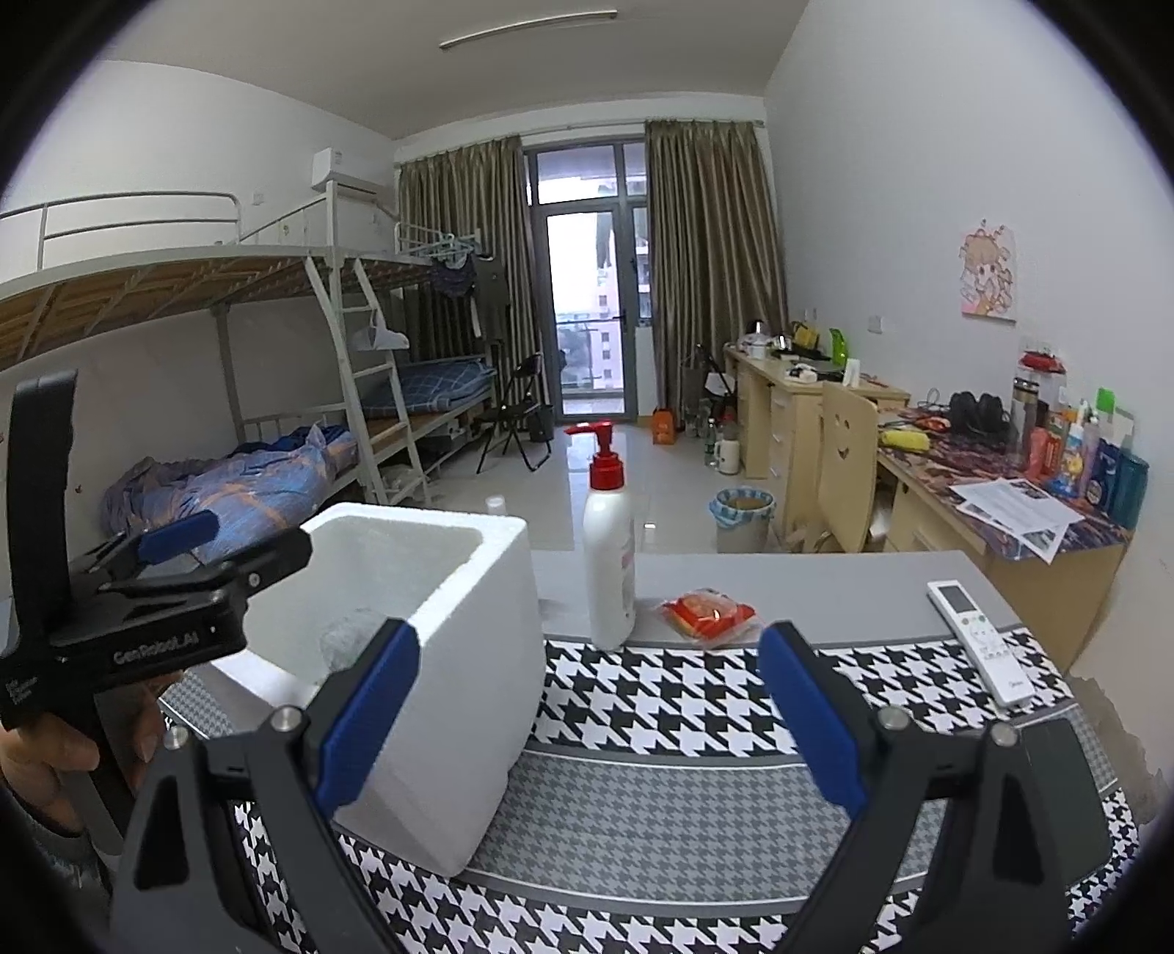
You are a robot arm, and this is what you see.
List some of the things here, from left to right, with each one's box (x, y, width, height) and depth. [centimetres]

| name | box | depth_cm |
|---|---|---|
| white foam box | [200, 504, 345, 372] | 21.4 |
| black folding chair | [475, 352, 77, 122] | 325.0 |
| trash can | [527, 404, 27, 39] | 342.6 |
| white pump bottle | [566, 421, 69, 229] | 34.2 |
| clear plastic bag | [658, 589, 104, 59] | 38.5 |
| trash can | [709, 487, 67, 66] | 165.9 |
| wooden desk | [726, 348, 184, 191] | 179.5 |
| wooden chair | [805, 382, 88, 171] | 99.1 |

